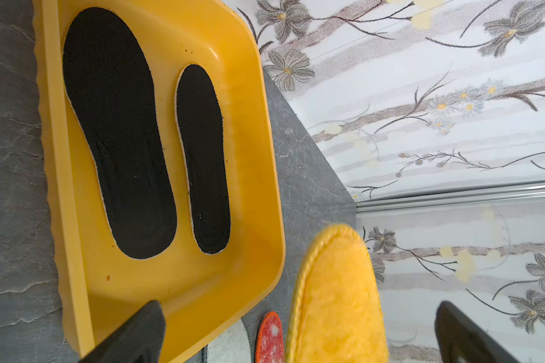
> Is the black insole located at [105, 67] left or right of the gripper, and by how much?
left: 0.191 m
> Along the tool's pointing axis, how far past the tip is the black insole located at [105, 67]?
around 0.207 m
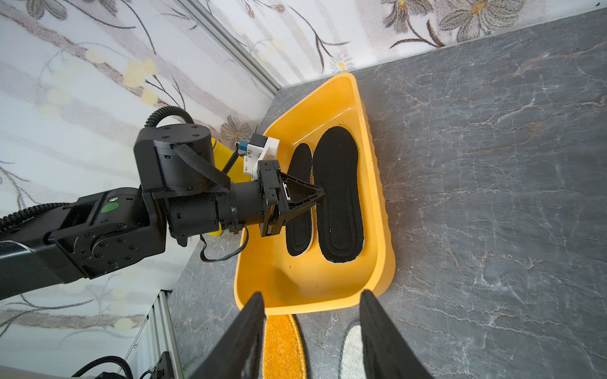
> Is the black insole located at [336, 153] left or right of the gripper, and by how much?
right: 0.048 m
> Along the tool's pointing axis, how far past the tip is the black insole located at [336, 153]?
around 0.307 m
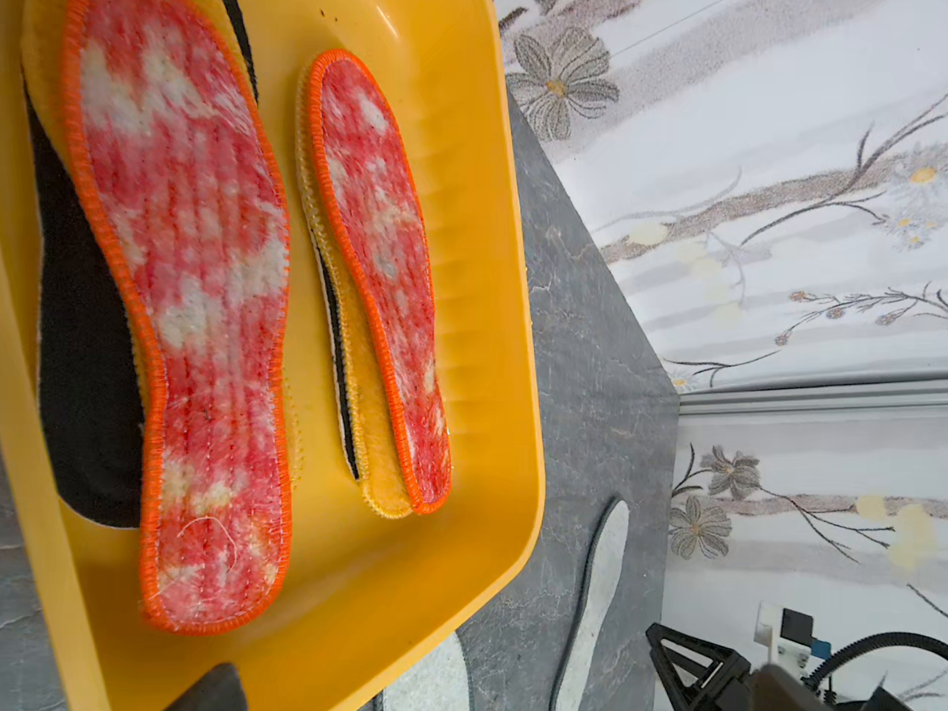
> Is the black insole located at [90, 405] left or right of the gripper, and by how much?
left: 0.150 m
> Along the tool's pointing axis, how far past the tip is the taller yellow box located at [385, 582]?
around 0.142 m
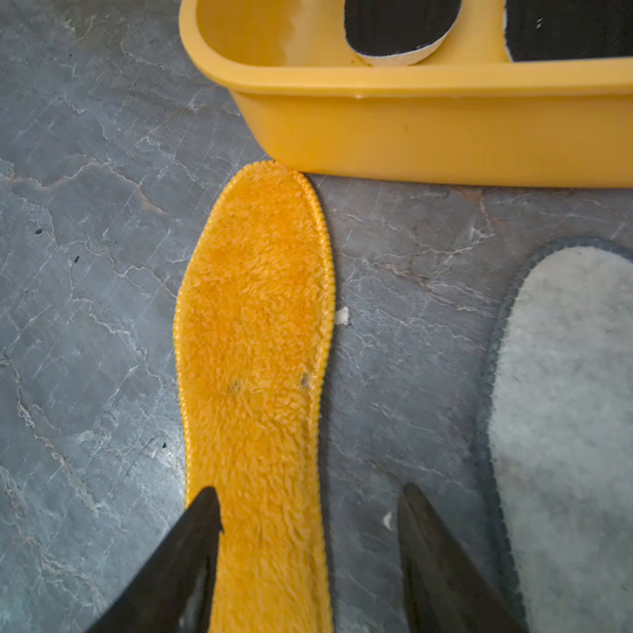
> Is the fluffy orange-yellow insole located at [254, 306] left or right of the gripper, and by how much?
left: 0.024 m
> Along the tool's pointing axis, how far past the tip is the fluffy orange-yellow insole located at [254, 306]?
around 0.091 m
